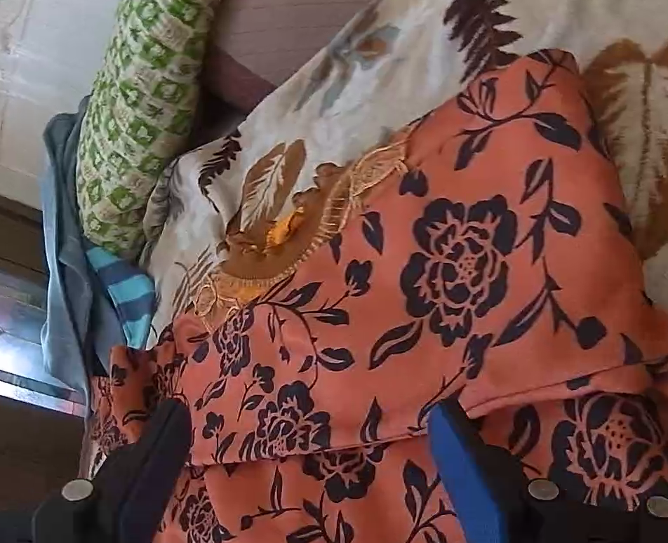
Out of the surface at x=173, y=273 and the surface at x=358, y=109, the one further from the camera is the surface at x=173, y=273.
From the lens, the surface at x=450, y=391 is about 19.0 cm away.
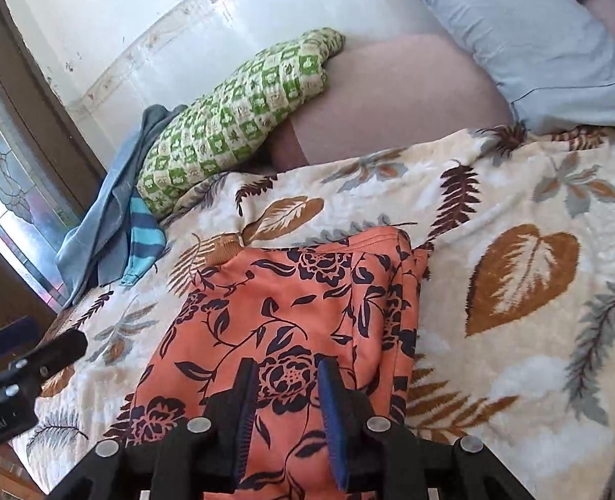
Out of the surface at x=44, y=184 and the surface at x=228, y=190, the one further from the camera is the surface at x=44, y=184.
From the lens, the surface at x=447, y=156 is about 42.5 cm away.
